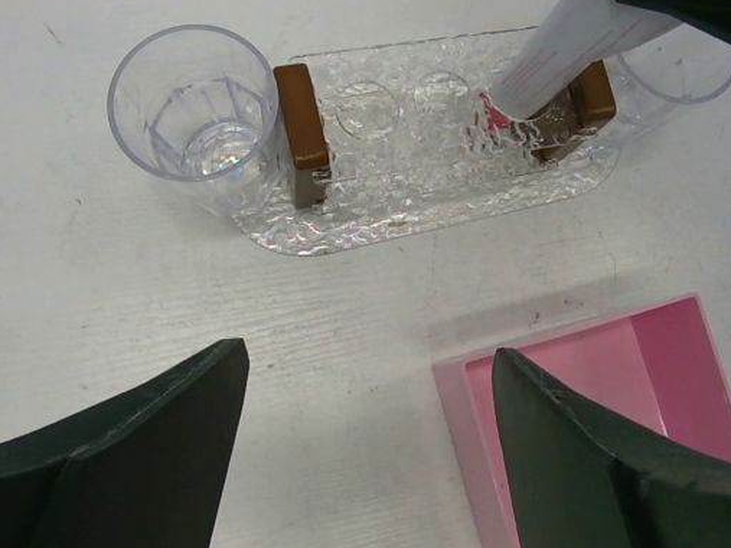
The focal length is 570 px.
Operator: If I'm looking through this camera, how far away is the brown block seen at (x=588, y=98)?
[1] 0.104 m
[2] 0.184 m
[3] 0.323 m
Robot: [3]
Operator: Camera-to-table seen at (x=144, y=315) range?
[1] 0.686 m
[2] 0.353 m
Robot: [2]
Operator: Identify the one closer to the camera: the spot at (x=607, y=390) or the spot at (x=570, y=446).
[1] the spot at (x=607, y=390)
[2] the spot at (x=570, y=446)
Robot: [2]
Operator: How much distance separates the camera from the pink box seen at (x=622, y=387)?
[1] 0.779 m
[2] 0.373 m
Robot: [2]
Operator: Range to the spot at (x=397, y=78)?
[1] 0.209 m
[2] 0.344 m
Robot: [2]
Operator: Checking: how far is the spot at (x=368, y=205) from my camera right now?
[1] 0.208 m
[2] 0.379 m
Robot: [2]
